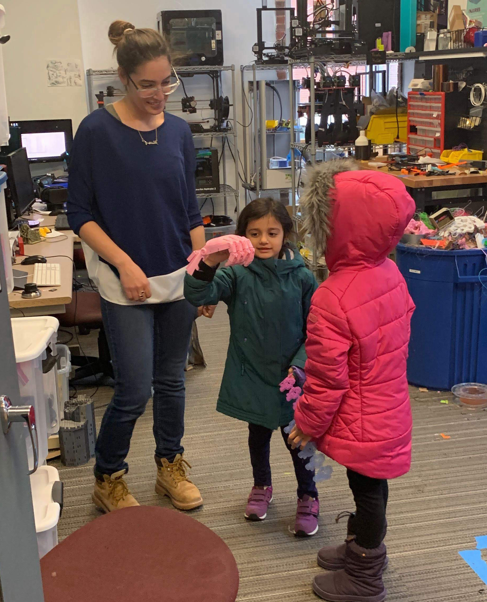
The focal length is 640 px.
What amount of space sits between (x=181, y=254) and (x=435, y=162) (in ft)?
7.48

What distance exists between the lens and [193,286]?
66.9 inches

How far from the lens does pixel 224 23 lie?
5473mm

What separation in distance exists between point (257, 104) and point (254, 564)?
4.28 metres

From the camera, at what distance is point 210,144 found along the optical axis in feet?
18.7

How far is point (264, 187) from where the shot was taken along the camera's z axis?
5.39 meters

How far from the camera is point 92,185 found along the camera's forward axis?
181 cm

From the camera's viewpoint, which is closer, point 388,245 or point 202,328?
point 388,245

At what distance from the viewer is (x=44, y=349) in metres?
1.58

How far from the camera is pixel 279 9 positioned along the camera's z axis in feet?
16.1

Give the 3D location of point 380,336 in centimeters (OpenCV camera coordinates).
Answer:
(33, 9, 155)

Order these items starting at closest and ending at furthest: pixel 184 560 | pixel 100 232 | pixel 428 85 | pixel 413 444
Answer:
pixel 184 560 → pixel 100 232 → pixel 413 444 → pixel 428 85

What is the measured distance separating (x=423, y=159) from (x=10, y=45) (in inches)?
127

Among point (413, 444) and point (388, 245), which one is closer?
point (388, 245)

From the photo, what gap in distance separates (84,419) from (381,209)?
163 centimetres

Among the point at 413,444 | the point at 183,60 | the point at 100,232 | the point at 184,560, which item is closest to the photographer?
the point at 184,560

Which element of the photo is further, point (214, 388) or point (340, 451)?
point (214, 388)

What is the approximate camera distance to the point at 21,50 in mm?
4895

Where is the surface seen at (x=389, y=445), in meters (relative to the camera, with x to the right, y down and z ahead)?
(0.36, 0.35, 1.57)

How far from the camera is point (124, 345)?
1869 millimetres

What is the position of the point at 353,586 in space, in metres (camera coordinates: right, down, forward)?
(0.29, 0.77, 1.71)

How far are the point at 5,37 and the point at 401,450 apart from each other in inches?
49.9

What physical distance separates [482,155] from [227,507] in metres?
2.59
